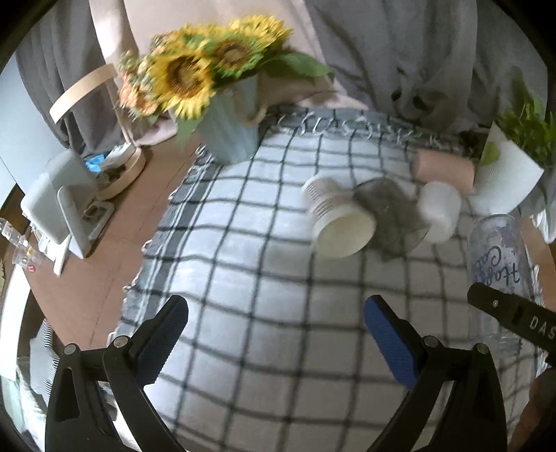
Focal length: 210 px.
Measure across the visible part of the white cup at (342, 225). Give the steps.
Actual size ≈ 9.5 cm
Opposite edges: (333, 179), (348, 255)
Size in the image = √((348 - 333)² + (255 - 179)²) = 77 px
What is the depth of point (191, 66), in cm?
17.1
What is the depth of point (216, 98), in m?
0.25
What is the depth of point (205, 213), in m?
0.31
